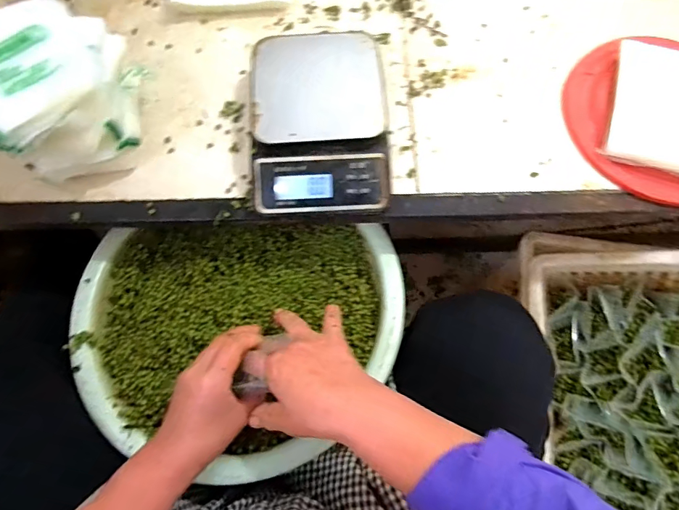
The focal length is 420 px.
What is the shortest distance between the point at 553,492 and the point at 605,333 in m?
0.359

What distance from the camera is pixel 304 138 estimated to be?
17.29 inches

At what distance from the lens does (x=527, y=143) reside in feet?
1.628

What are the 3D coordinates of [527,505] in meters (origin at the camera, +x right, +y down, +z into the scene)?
(0.118, 0.155, 0.281)

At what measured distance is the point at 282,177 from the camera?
45.8cm

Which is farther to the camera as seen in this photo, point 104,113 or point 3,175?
point 3,175

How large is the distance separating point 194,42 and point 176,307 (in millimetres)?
345

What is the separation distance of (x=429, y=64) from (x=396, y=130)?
0.354 ft

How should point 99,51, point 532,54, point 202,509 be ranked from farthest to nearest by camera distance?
point 532,54 → point 202,509 → point 99,51

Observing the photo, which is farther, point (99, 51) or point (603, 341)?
point (603, 341)

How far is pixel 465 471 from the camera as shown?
0.294m

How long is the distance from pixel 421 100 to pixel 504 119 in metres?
0.104

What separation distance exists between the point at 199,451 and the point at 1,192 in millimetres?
379

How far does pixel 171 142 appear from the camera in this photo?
19.57 inches

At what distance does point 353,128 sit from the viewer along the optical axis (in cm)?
45.1

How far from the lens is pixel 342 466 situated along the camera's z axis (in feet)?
1.567

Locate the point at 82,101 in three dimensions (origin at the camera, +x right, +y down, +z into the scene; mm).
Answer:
(-248, -149, 394)

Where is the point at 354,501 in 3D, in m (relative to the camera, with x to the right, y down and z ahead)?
(0.014, 0.241, 0.441)

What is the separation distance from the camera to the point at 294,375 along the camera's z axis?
0.364 m

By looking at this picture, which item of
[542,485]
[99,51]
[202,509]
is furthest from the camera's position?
[202,509]

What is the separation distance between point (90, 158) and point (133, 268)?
0.160 m

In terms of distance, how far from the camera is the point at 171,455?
1.244 ft

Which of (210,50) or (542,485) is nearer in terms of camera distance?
(542,485)
